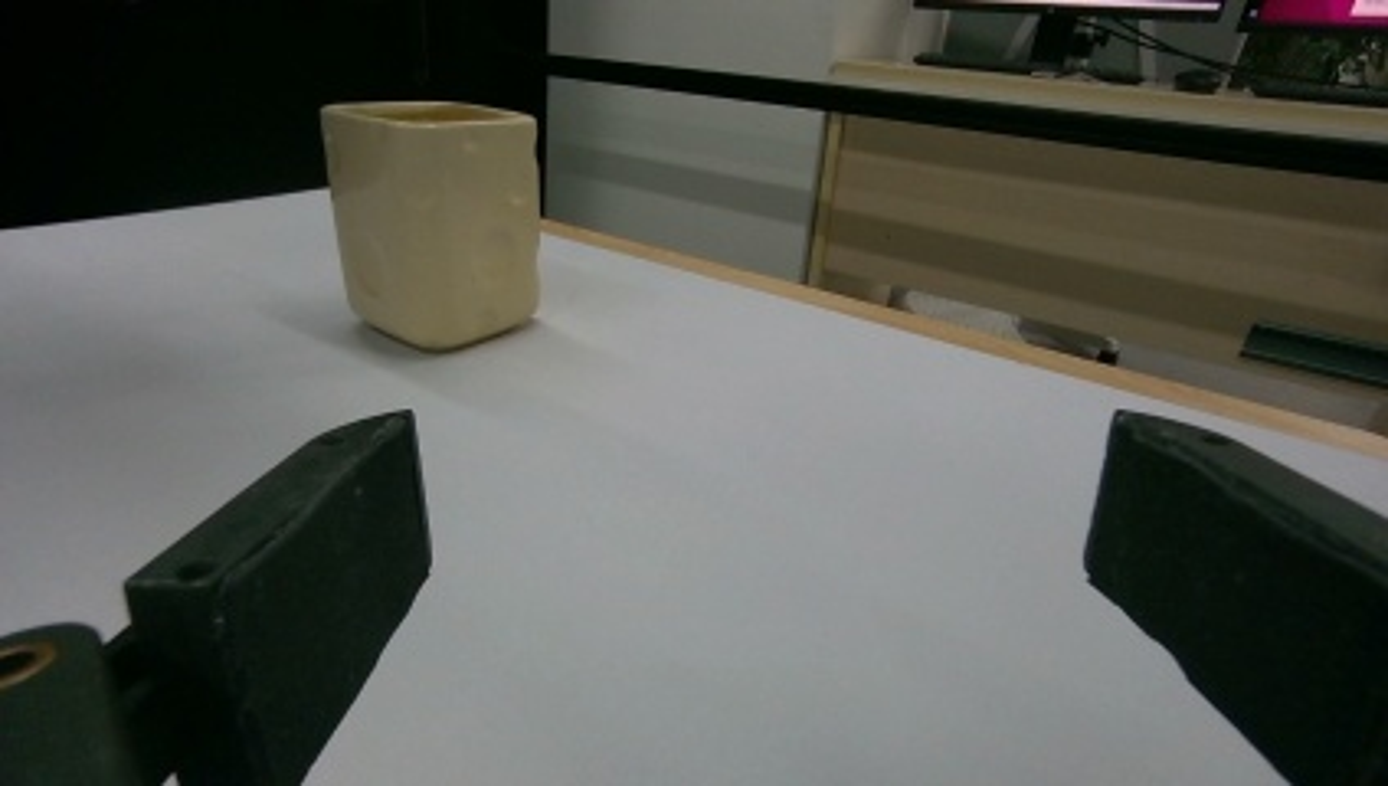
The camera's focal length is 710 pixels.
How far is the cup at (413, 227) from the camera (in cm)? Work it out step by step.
Physical size ≈ 9.9 cm
Opposite edges: (335, 227), (538, 227)
Size in the image = 538 - 335 = 203 px
Depth = focal length * physical size / size in the image = 710 * 9.9 / 203 = 34.6 cm
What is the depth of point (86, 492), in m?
0.240
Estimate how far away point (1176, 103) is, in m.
1.097
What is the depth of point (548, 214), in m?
1.921
